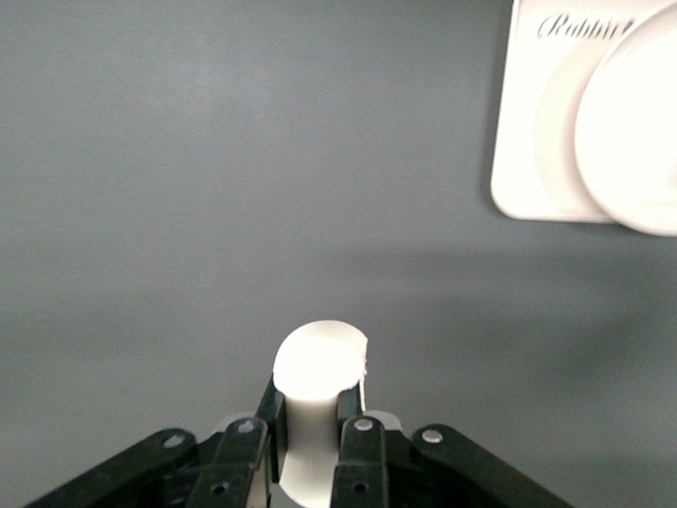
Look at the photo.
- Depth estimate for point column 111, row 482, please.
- 95 millimeters, roughly.
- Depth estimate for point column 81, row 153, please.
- 383 millimeters, roughly.
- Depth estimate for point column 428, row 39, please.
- 370 millimeters, roughly.
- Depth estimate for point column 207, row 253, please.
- 410 millimeters, roughly.
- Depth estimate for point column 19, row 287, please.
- 412 millimeters, roughly.
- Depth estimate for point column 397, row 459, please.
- 110 millimeters, roughly.
